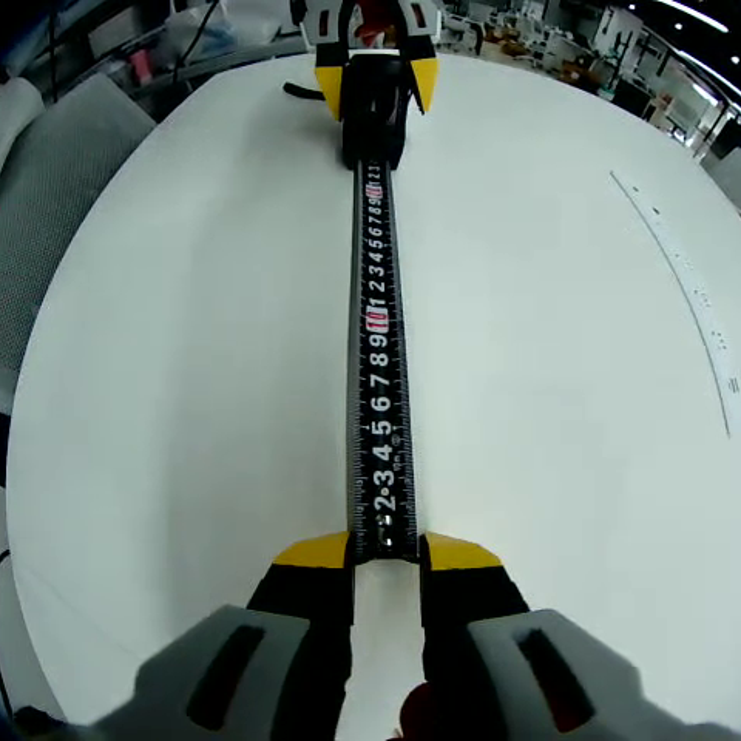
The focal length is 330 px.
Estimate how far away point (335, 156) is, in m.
0.214
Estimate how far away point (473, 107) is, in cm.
27.4
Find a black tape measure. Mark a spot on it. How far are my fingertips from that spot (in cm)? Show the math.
Where the fingertips would meet: at (400, 531), depth ≈ 12.5 cm
Black tape measure: at (382, 482), depth ≈ 12.0 cm
Ahead = object depth - fingertip depth = 12.0 - 12.5 = -0.5 cm
Right of the fingertips ≈ -0.7 cm
Down from the fingertips ≈ -2.4 cm
Straight-line distance = √(ahead² + right² + down²) = √((-0.5)² + (-0.7)² + (-2.4)²) = 2.5 cm
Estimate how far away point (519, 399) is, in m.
0.154
